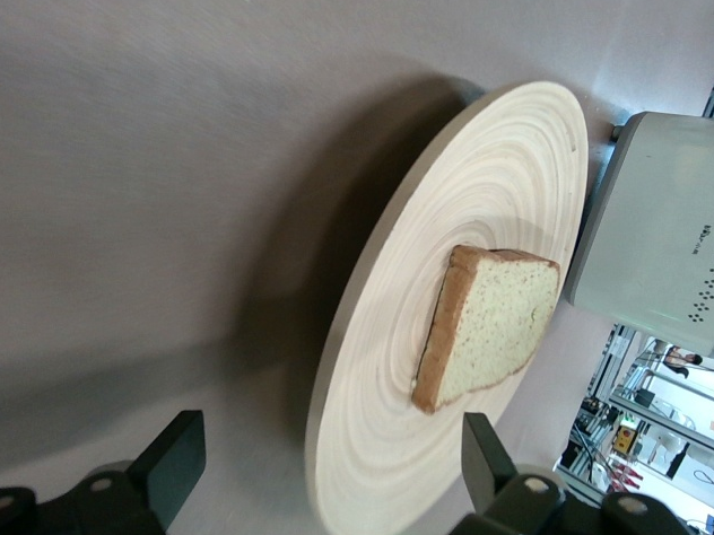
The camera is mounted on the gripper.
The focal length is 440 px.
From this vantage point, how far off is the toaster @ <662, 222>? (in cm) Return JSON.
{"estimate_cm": 47.1}

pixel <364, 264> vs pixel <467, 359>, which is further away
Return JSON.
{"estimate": "pixel <467, 359>"}

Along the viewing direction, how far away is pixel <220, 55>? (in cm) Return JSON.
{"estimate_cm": 14.1}

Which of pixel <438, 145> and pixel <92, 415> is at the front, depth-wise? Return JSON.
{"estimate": "pixel <92, 415>"}

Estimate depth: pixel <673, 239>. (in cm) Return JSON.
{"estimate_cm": 46.5}

